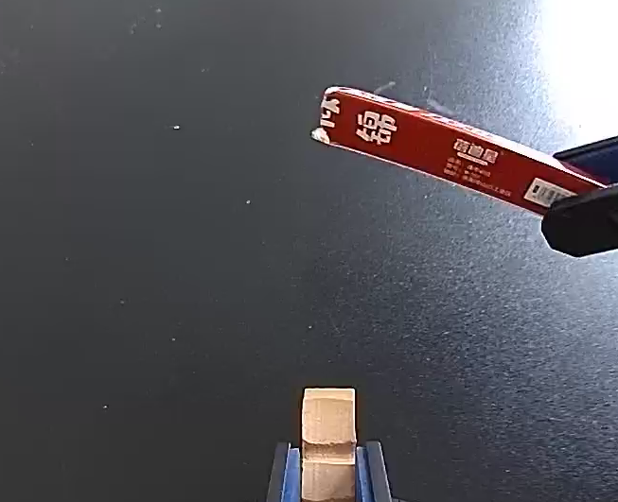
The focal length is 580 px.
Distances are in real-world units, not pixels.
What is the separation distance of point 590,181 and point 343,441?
0.296 ft

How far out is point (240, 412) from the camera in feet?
0.499

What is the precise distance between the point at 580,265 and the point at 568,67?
12.7 centimetres

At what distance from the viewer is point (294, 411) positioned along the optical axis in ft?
0.502

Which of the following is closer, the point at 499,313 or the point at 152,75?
the point at 499,313

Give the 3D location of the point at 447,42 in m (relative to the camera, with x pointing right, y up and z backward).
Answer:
(0.065, 0.102, -0.264)

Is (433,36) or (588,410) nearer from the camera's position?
(588,410)

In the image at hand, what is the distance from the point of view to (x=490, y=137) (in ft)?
0.456

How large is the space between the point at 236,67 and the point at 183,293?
0.379 ft

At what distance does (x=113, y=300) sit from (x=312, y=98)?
0.376 feet

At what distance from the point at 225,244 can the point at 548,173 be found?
10.1 centimetres

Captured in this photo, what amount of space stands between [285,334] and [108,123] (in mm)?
118

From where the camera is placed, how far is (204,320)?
16.8cm

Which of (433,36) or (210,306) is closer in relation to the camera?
(210,306)

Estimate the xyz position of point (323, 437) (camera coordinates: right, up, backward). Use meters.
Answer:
(0.003, -0.040, -0.122)

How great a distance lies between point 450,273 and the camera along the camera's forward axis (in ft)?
0.597

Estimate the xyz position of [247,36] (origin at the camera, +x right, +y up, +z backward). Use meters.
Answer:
(-0.029, 0.101, -0.259)

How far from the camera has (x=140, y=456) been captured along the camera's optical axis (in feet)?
0.470

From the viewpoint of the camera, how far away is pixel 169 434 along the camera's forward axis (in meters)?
0.147

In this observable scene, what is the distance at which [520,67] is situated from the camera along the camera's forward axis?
256mm

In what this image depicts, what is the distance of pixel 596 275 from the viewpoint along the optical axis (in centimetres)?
18.4

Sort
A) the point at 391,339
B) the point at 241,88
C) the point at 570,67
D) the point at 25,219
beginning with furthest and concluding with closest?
1. the point at 570,67
2. the point at 241,88
3. the point at 25,219
4. the point at 391,339

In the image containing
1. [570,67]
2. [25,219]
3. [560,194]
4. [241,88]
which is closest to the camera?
[560,194]
